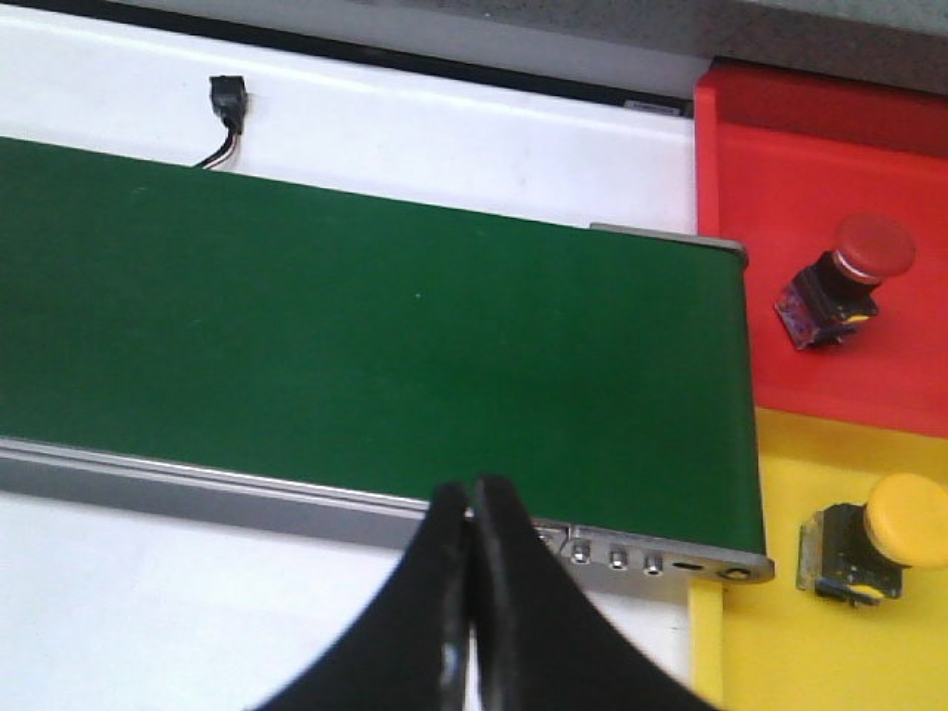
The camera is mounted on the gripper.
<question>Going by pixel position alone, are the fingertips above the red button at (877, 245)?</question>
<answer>No.</answer>
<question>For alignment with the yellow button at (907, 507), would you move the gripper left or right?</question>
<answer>Right.</answer>
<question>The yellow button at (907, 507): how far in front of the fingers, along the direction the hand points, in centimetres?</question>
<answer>~14.8 centimetres.</answer>
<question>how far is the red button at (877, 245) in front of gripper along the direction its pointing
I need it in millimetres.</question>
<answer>~253 millimetres.</answer>
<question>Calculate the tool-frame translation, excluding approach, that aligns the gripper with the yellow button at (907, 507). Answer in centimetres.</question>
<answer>16.6 centimetres to the right, then 9.1 centimetres down.</answer>
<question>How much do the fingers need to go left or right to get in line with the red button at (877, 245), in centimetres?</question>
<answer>19.2 centimetres to the right.</answer>
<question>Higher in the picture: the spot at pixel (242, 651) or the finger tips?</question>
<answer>The finger tips.</answer>
